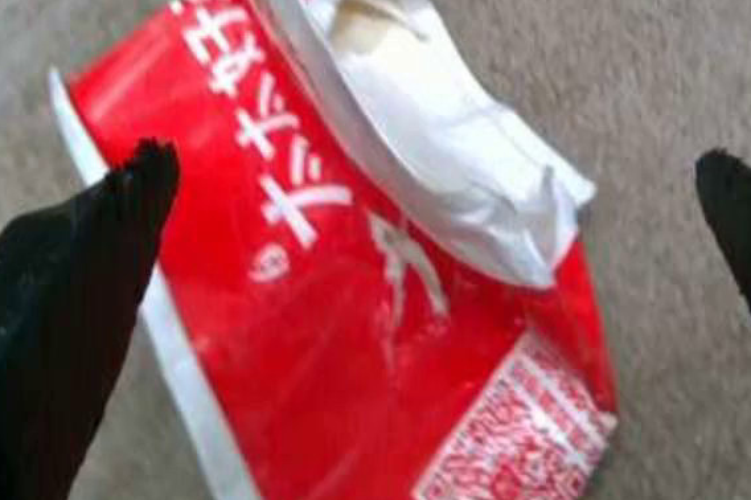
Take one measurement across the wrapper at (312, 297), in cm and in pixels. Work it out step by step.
Real size ≈ 11.5 cm
Edge pixels: (159, 361), (590, 182)
Size in pixels = √((590 - 159)² + (361 - 182)²) = 467 px
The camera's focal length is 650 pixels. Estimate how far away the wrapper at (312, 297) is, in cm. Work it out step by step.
Distance = focal length × real size / size in pixels = 650 × 11.5 / 467 = 16.0 cm
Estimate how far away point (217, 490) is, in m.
0.141
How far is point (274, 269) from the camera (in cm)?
16.1
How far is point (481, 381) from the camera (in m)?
0.141
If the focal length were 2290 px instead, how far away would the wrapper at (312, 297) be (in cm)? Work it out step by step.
Distance = focal length × real size / size in pixels = 2290 × 11.5 / 467 = 56.4 cm
